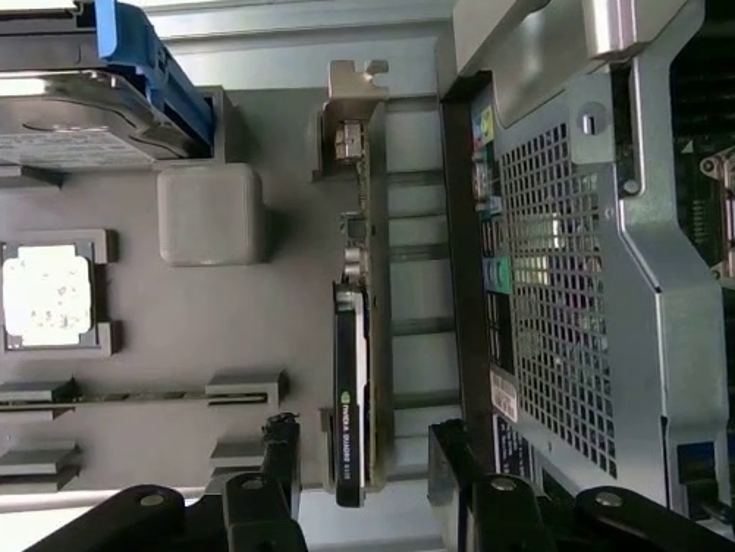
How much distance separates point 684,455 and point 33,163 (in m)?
0.271

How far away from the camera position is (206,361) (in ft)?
0.991

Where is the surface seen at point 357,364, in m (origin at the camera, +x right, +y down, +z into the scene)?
(-0.004, 0.035, 0.232)

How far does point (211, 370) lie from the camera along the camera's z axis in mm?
303

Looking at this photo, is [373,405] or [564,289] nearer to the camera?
[564,289]

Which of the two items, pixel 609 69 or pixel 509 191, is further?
pixel 509 191

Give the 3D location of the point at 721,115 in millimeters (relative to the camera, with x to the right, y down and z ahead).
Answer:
(180, -82, 301)

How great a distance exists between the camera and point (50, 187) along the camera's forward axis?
0.287m

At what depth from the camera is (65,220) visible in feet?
0.960

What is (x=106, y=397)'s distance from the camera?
29.3 centimetres

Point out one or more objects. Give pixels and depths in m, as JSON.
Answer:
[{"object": "gpu", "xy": [358, 348], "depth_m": 0.231}]

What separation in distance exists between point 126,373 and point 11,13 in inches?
7.81

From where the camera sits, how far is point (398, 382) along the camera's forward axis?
31.7 centimetres

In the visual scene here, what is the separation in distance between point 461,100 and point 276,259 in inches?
4.89

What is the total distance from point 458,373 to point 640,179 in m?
0.177

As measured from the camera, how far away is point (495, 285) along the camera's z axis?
283 millimetres

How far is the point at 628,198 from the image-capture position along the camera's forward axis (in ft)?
0.533

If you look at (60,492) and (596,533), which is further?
(60,492)
